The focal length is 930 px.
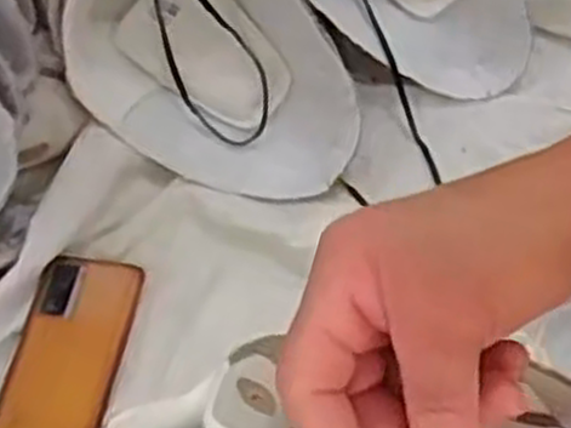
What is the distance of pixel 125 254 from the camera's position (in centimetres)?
76.3

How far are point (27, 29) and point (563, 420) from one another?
56.8 centimetres

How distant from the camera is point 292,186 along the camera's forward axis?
772mm

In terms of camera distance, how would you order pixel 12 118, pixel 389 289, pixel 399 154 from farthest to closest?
pixel 399 154, pixel 12 118, pixel 389 289

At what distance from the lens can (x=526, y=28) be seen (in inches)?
30.73

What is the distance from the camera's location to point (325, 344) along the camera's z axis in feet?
0.840

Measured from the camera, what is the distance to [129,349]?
74.2 centimetres

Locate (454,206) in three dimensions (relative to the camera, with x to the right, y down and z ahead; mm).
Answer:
(46, -2, 252)

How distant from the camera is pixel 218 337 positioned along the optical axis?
729 millimetres

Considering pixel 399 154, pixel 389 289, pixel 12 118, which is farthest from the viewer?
pixel 399 154

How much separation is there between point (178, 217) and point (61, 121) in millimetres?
120

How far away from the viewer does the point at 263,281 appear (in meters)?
0.731

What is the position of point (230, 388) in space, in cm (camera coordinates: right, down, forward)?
(-1.7, 5.6, 31.3)

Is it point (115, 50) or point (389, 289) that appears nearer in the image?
point (389, 289)

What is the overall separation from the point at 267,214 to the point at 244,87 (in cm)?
10.7

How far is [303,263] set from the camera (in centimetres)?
72.4

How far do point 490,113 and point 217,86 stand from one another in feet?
0.758

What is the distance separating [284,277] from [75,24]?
0.260m

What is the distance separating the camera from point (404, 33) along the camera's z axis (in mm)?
789

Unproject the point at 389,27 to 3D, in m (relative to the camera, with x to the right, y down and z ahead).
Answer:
(0.089, -0.161, 0.788)

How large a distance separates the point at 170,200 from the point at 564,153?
1.755 feet

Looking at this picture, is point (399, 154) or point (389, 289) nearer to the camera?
point (389, 289)

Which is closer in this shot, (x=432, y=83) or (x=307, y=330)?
(x=307, y=330)
